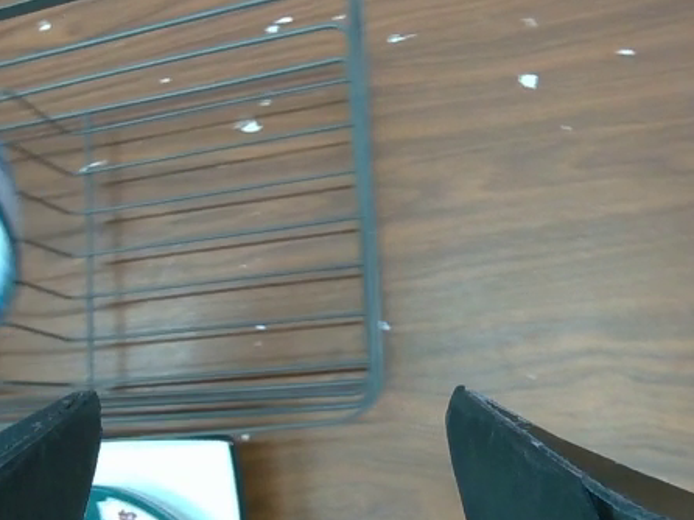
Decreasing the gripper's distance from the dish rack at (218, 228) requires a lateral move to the left.
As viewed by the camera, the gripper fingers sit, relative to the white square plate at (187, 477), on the right.
